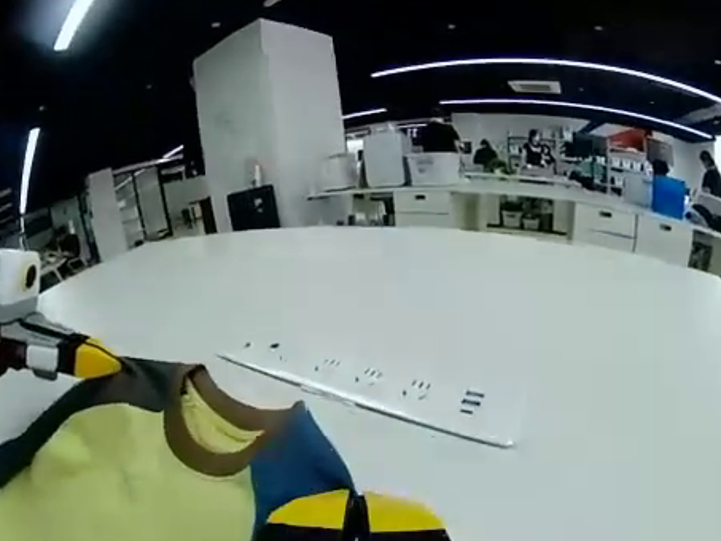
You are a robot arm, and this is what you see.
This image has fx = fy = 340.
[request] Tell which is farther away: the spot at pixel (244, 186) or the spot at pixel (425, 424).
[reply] spot at pixel (244, 186)
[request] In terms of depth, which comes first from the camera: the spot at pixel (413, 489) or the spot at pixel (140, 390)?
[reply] spot at pixel (413, 489)
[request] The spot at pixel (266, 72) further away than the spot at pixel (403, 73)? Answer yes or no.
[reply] no
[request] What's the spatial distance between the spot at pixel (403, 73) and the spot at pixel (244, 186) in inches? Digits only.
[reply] 137.0
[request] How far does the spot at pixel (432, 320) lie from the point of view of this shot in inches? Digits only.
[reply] 13.7
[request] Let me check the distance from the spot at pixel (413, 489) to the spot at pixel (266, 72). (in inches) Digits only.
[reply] 114.8
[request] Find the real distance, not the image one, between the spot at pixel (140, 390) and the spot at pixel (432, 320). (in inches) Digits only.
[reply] 11.6
